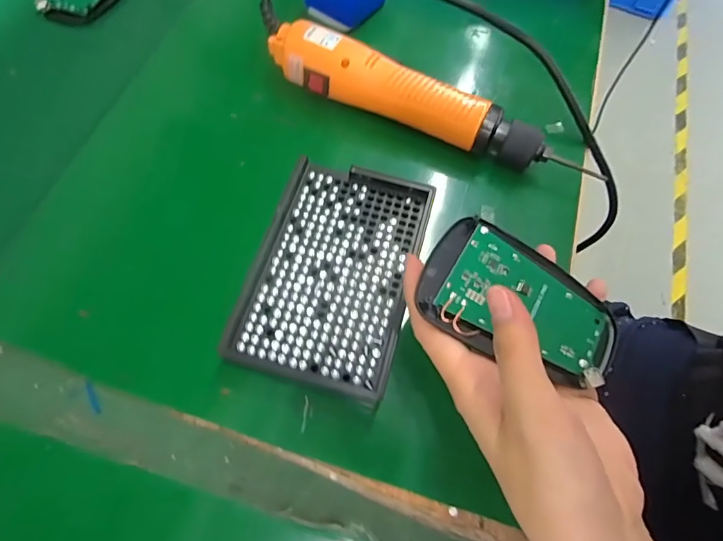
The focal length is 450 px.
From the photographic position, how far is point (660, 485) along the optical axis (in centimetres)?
30.0

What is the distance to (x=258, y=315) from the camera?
0.255 meters

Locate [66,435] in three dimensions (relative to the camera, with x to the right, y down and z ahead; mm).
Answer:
(-155, 87, 238)

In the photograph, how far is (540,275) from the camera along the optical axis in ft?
0.741

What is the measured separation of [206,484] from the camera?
0.746 ft

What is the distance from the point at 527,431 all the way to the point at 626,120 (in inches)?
72.19

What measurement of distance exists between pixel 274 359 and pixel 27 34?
34.6 centimetres

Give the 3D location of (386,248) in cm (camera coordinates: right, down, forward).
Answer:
(1.5, -1.3, 27.5)

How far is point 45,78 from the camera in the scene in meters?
0.366

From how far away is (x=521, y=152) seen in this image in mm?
307

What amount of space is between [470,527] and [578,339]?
0.357ft

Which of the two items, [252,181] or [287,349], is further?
[252,181]

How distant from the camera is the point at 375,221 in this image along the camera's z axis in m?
0.283

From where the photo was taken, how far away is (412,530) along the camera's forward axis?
224 millimetres

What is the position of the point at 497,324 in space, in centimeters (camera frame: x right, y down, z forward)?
(5.4, 2.1, 17.7)

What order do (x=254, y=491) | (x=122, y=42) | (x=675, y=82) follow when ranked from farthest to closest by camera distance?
(x=675, y=82), (x=122, y=42), (x=254, y=491)

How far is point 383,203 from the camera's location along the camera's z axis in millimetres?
289

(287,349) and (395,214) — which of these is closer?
(287,349)

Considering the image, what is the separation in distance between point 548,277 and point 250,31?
33.6cm

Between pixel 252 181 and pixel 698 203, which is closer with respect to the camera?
pixel 252 181

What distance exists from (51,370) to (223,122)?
251 mm

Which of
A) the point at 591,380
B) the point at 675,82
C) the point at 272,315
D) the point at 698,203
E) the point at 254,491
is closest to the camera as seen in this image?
the point at 591,380

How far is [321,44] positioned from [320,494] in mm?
282
